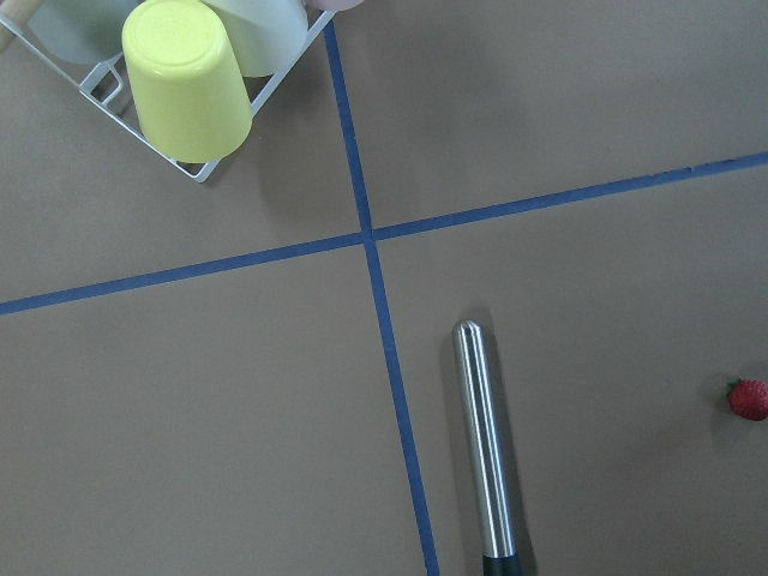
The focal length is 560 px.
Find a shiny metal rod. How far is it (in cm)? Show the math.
Location: (492, 489)
Edges: (469, 441), (498, 437)
Span in the image = sqrt((498 - 469)^2 + (441 - 437)^2) = 29 px
Actual span: about 2.2 cm
Depth = focal length * actual span / span in the image = 560 * 2.2 / 29 = 42.5 cm
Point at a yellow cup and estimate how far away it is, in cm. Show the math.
Location: (190, 96)
Edges: (132, 91), (237, 67)
Span in the image = sqrt((237 - 132)^2 + (91 - 67)^2) = 108 px
Actual span: about 6.4 cm
Depth = focal length * actual span / span in the image = 560 * 6.4 / 108 = 33.2 cm
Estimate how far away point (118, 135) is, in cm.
47.0
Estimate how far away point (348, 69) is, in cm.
46.8
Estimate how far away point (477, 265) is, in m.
0.447
